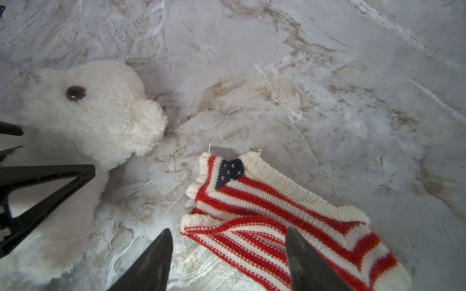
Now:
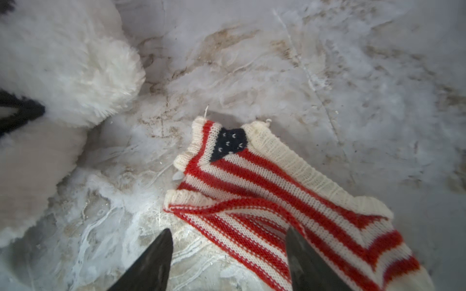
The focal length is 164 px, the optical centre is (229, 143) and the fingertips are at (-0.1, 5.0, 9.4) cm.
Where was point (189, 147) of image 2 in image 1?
[197, 178]
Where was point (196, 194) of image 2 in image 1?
[206, 216]
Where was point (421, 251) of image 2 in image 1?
[402, 250]
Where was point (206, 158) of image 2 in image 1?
[212, 186]
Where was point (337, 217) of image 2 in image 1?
[324, 226]
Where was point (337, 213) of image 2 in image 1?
[323, 222]
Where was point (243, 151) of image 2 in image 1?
[241, 177]
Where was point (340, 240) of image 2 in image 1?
[328, 246]
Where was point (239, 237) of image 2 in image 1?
[245, 253]
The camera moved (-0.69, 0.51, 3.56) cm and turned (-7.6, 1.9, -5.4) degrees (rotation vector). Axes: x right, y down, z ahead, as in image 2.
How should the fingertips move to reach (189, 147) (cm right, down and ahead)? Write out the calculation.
Same point in image 1: (197, 178)
Lens distortion: small
Without the rotation = (197, 178) rotated by (7.6, -1.9, 5.4) degrees = (190, 153)
Parallax in y = 153 − 147 = 6 px, too small to triangulate
Depth ≈ 15.1 cm
Right of the camera = (x − centre x) × depth ÷ focal length = (189 − 229) × 15.1 ÷ 164 = -3.7 cm
Down from the camera = (y − centre y) × depth ÷ focal length = (147 − 143) × 15.1 ÷ 164 = 0.4 cm
Offset = (right, down, depth) − fingertips = (-3.7, 0.4, 15.1) − (-0.1, 5.0, 9.4) = (-3.6, -4.6, 5.7) cm
Would closing now pinch that exact spot? no
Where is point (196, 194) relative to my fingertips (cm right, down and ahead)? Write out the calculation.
Same point in image 1: (206, 216)
Lens distortion: small
Without the rotation = (206, 216) rotated by (7.6, -1.9, 5.4) degrees = (196, 189)
Parallax in y = 189 − 194 = -5 px, too small to triangulate
Depth ≈ 13.3 cm
Right of the camera ≈ -2.7 cm
Down from the camera ≈ 3.8 cm
Offset = (right, down, depth) − fingertips = (-2.7, 3.8, 13.3) − (-0.1, 5.0, 9.4) = (-2.6, -1.2, 3.9) cm
Would closing now pinch that exact spot? no
